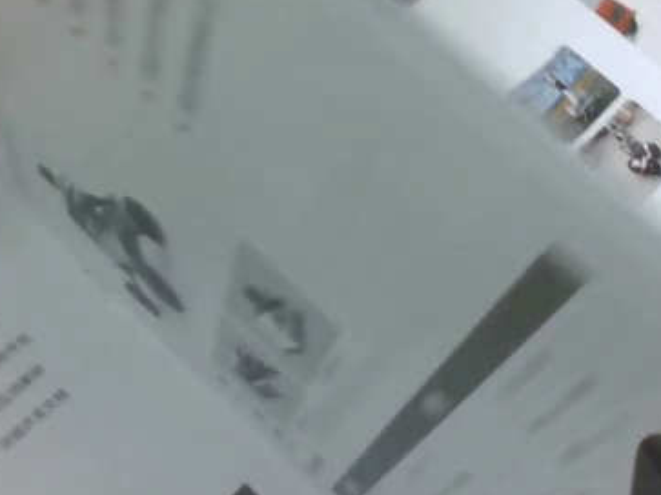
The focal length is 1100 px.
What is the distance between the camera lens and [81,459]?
1.104 ft

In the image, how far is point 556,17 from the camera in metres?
0.465

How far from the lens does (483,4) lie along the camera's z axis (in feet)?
1.502

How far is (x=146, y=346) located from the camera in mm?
362

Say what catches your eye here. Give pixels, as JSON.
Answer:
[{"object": "raised page", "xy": [255, 210]}]

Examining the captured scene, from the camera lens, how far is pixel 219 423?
0.355 meters

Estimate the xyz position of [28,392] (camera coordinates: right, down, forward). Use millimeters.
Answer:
(-95, 46, 343)

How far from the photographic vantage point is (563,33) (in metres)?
0.461

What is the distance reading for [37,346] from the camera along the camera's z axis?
0.352 meters

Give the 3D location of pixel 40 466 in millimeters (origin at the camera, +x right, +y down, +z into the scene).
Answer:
(-88, 67, 332)

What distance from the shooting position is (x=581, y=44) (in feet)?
1.507
